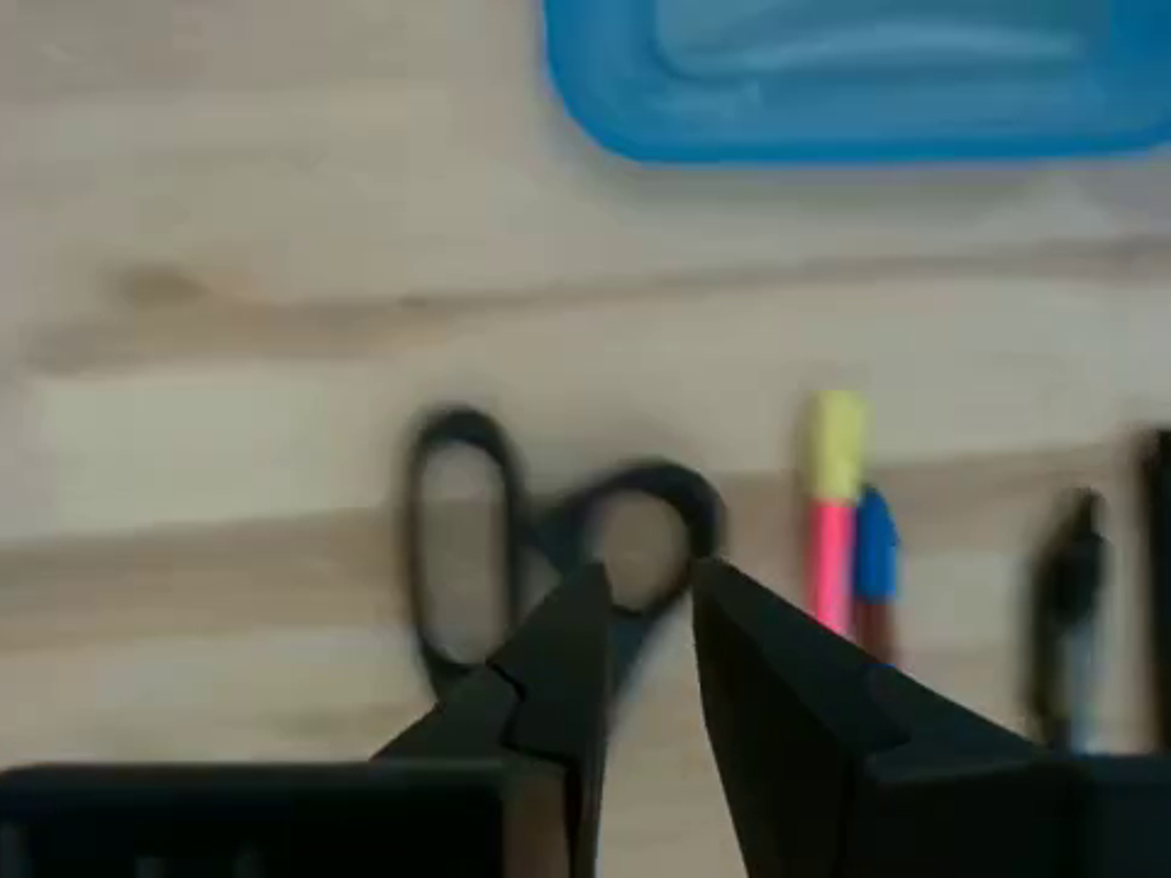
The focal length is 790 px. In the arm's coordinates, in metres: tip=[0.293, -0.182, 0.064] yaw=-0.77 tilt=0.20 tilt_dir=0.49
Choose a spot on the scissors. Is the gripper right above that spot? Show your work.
Scissors: at (545, 542)
Spot straight below the gripper: (601, 494)
Gap right in the image: about -0.012 m
Gap up in the image: about -0.010 m
Image right, in the arm's axes = (cos(yaw), sin(yaw)) = (cos(-0.77), sin(-0.77)) = (0.718, -0.696)
Image up, in the arm's axes = (-sin(yaw), cos(yaw)) = (0.696, 0.718)
Move = gap right * image right + gap up * image up = -0.012 * (0.718, -0.696) + (-0.010) * (0.696, 0.718) = (-0.016, 0.001) m
Target = tip + move = (0.293, -0.182) + (-0.016, 0.001) = (0.277, -0.181) m
Length of the move = sqrt((-0.016)^2 + 0.001^2) = 0.016 m
Lined up (within 0.02 m)? 0.016 < 0.02, so yes
